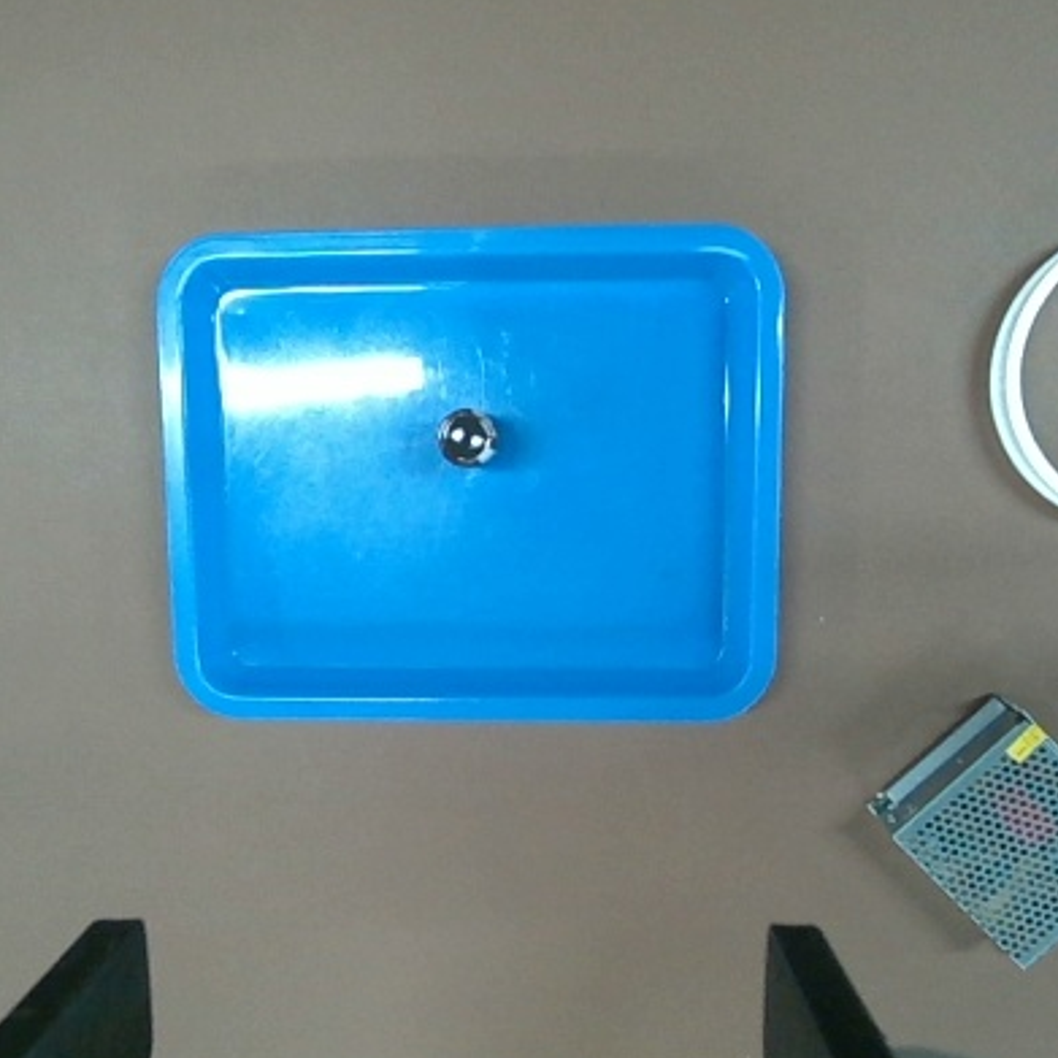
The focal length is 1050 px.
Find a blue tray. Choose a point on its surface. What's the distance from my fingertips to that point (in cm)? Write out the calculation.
Where the fingertips would meet: at (456, 981), depth ≈ 16.4 cm
Blue tray: at (366, 572), depth ≈ 60.5 cm
Forward = object depth − fingertip depth = 60.5 − 16.4 = 44.1 cm
Right of the fingertips ≈ -7.9 cm
Down from the fingertips ≈ -7.0 cm
Straight-line distance = √(forward² + right² + down²) = √(44.1² + (-7.9)² + (-7.0)²) = 45.3 cm
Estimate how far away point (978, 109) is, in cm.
55.8
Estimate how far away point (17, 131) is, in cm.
57.9
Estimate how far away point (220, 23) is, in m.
0.57
